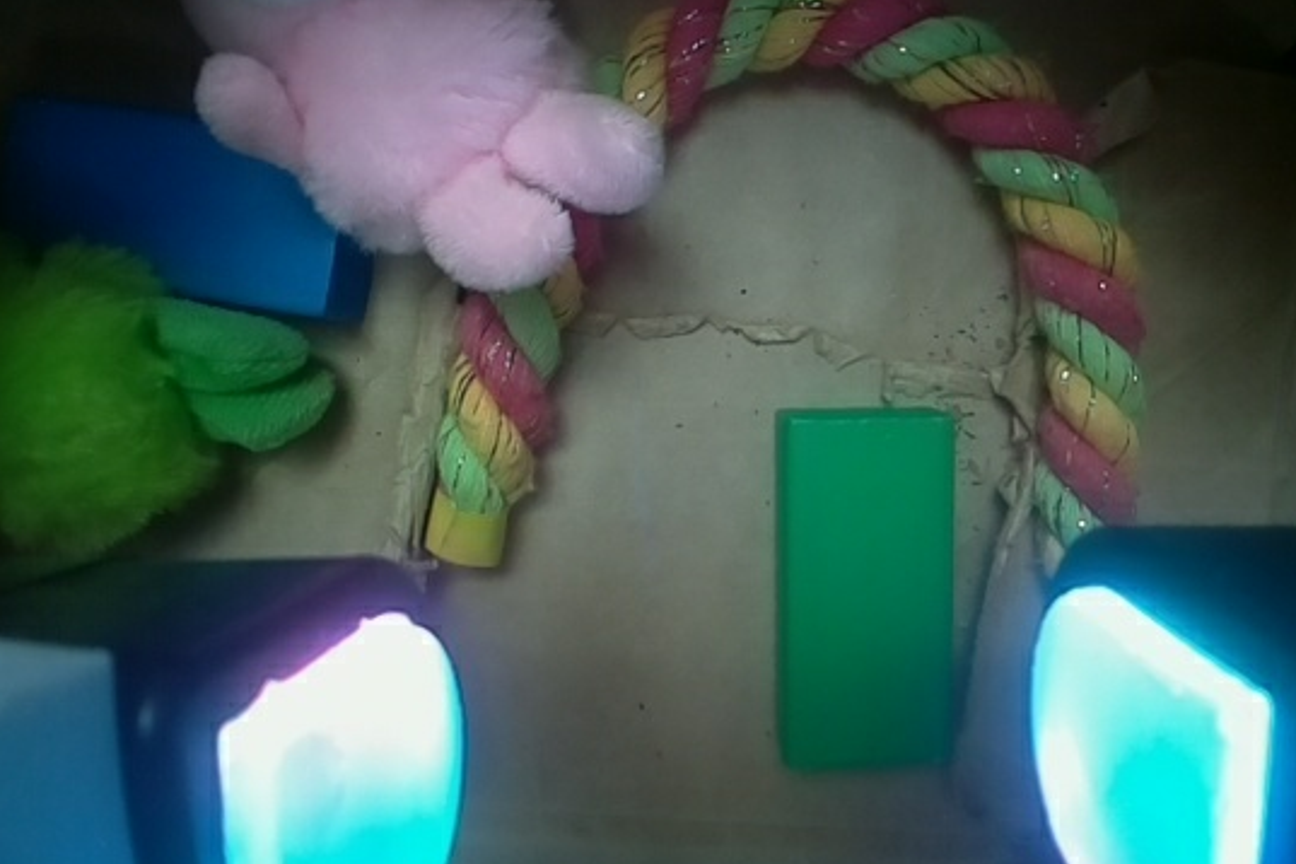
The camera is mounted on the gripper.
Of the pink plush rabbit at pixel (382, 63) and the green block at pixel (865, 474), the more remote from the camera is the green block.
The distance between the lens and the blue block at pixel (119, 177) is five inches.
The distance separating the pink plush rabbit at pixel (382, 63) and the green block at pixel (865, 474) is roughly four inches.
